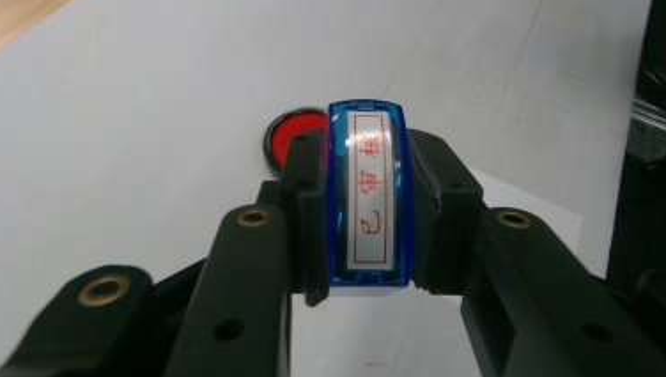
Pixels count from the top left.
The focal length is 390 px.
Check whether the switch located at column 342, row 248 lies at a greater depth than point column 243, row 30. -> I don't see a switch.
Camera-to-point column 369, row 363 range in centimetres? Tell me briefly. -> I'd estimate 22.2 cm.
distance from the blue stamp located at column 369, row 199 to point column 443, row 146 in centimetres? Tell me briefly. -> Best guess: 2.7 cm.
